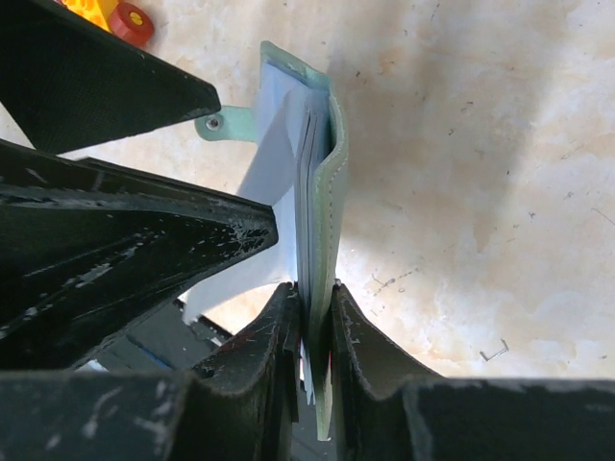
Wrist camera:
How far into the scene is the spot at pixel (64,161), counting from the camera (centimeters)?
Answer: approximately 9.7cm
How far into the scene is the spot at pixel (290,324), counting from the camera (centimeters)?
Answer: approximately 10.4cm
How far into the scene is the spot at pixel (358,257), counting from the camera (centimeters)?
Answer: approximately 24.3cm
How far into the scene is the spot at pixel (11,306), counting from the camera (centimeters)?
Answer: approximately 10.1cm
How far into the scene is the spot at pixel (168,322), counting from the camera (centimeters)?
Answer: approximately 35.3cm
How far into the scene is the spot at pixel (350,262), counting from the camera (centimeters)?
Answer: approximately 24.7cm
